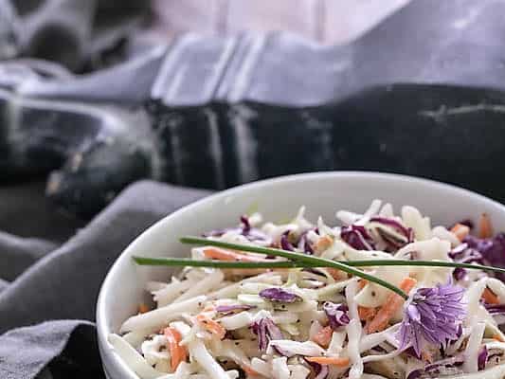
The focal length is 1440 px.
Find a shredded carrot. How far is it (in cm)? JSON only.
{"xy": [388, 308], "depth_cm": 47.0}
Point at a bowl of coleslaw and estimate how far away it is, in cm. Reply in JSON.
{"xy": [339, 354], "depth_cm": 45.5}
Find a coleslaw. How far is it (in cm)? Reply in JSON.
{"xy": [340, 325], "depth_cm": 46.5}
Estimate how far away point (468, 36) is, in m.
0.610
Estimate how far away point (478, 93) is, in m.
0.585
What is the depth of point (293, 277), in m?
0.490
